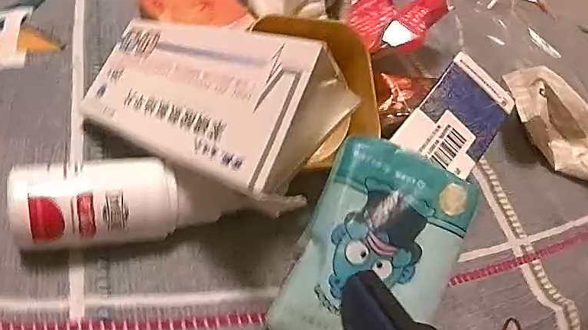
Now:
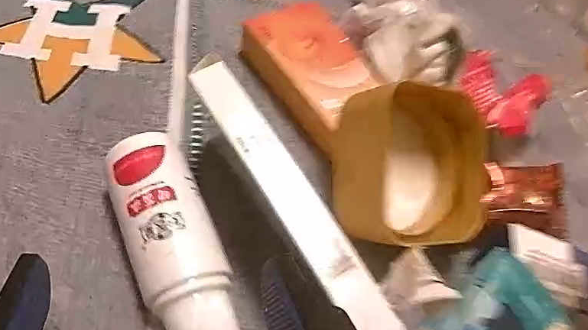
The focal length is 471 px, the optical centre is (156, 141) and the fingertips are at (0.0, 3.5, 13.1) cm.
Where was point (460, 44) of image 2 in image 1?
out of view
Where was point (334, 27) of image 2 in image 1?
out of view
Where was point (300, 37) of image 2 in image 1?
[192, 3]
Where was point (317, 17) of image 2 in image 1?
out of view
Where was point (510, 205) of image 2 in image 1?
[406, 109]
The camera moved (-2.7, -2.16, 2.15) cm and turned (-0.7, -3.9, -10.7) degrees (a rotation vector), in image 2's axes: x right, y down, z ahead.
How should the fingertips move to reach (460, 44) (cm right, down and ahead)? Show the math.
Same point in image 1: out of view, so can't triangulate
Estimated depth ≈ 20.7 cm
Right of the camera ≈ 16.0 cm
Down from the camera ≈ -5.1 cm
Offset = (right, down, depth) − fingertips = (16.0, -5.1, 20.7) − (0.0, 3.5, 13.1) = (16.0, -8.6, 7.6) cm
Would closing now pinch that exact spot? no
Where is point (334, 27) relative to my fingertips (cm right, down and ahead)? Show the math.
Same point in image 1: out of view, so can't triangulate
Estimated depth ≈ 23.4 cm
Right of the camera ≈ 9.5 cm
Down from the camera ≈ -6.1 cm
Offset = (right, down, depth) − fingertips = (9.5, -6.1, 23.4) − (0.0, 3.5, 13.1) = (9.5, -9.6, 10.3) cm
Would closing now pinch that exact spot? no
